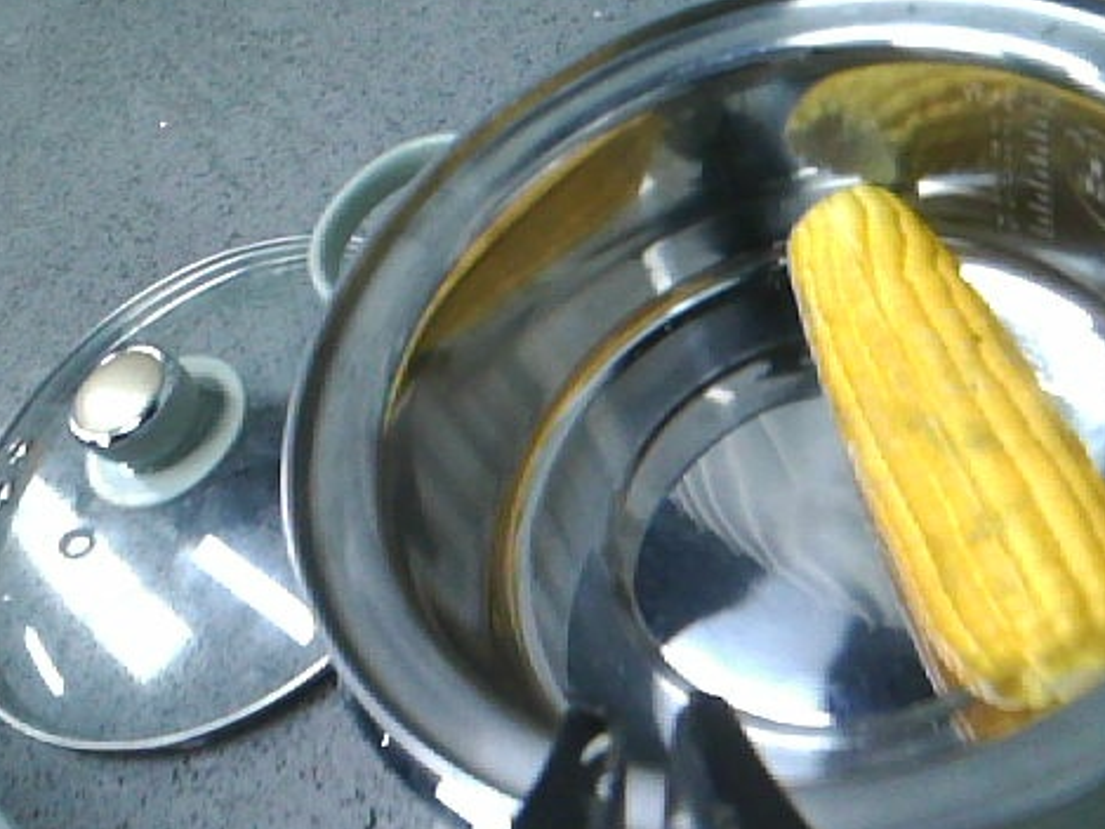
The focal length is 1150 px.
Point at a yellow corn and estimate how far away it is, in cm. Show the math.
Location: (1021, 566)
Edge pixels: (860, 483), (1055, 405)
Span in pixels = sqrt((1055 - 860)**2 + (483 - 405)**2) = 210 px
Physical span ~ 4.6 cm
Depth = focal length * physical span / span in pixels = 1150 * 4.6 / 210 = 25.2 cm
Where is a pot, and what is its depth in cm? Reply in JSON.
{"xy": [571, 486], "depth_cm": 34.0}
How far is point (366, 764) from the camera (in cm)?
38.3
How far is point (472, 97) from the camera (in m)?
0.552
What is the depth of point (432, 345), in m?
0.309
